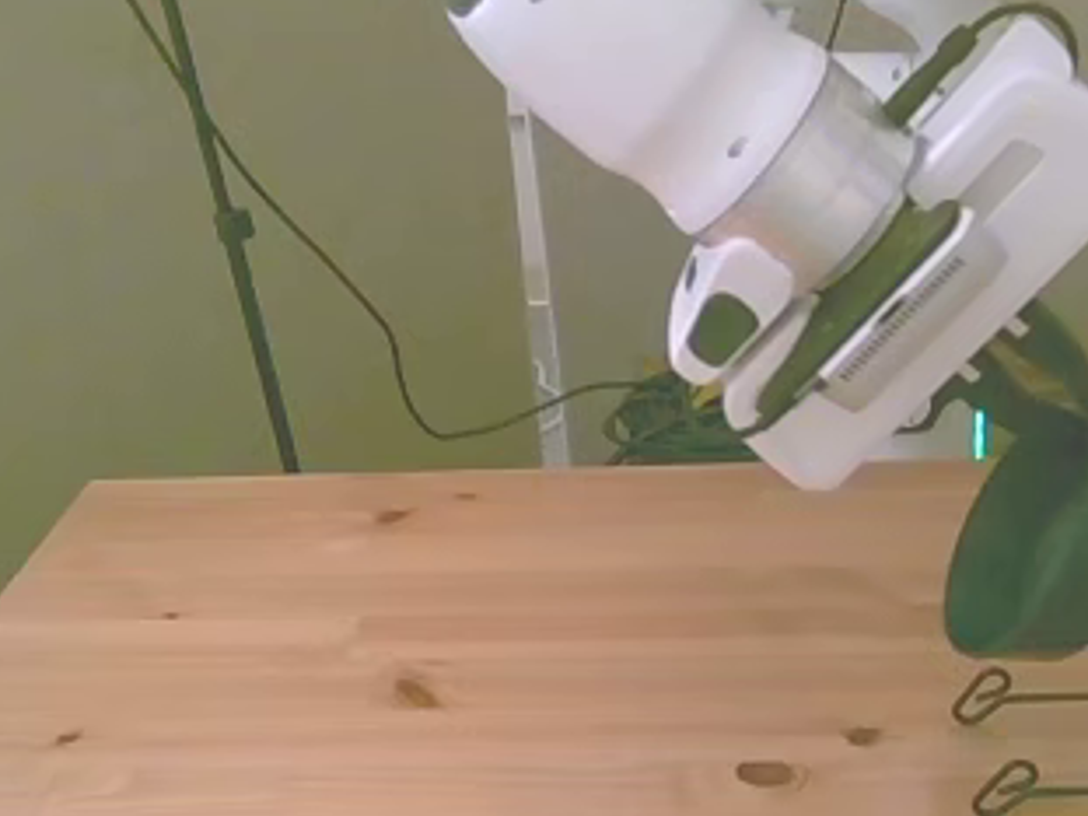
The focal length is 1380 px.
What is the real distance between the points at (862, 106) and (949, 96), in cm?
3.7
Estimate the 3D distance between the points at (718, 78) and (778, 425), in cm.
15.4
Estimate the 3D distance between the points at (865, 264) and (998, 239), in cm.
5.5
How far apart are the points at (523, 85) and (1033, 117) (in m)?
0.189
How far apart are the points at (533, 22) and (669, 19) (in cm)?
4.7
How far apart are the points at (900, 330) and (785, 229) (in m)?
0.078
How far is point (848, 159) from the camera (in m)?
0.506
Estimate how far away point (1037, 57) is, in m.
0.513
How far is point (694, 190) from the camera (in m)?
0.511
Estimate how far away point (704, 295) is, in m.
0.544
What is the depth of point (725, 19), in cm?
48.4
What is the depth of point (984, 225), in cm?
53.8
